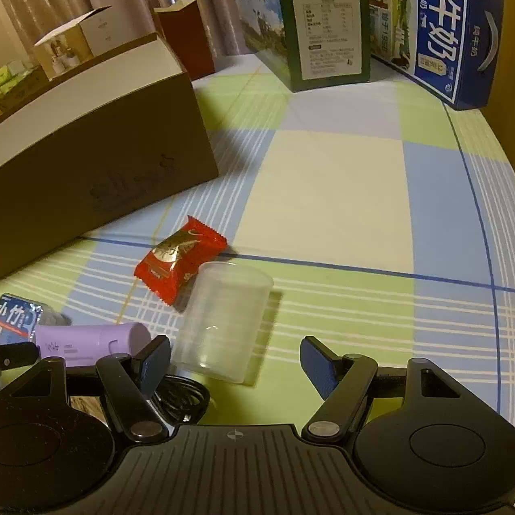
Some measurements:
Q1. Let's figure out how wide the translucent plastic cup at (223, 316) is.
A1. My estimate is 5.5 centimetres.

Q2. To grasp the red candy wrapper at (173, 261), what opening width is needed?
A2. That'd be about 3.6 centimetres.

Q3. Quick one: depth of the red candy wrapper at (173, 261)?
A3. 22.2 centimetres from the camera.

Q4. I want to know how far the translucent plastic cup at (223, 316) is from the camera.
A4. 21.3 centimetres.

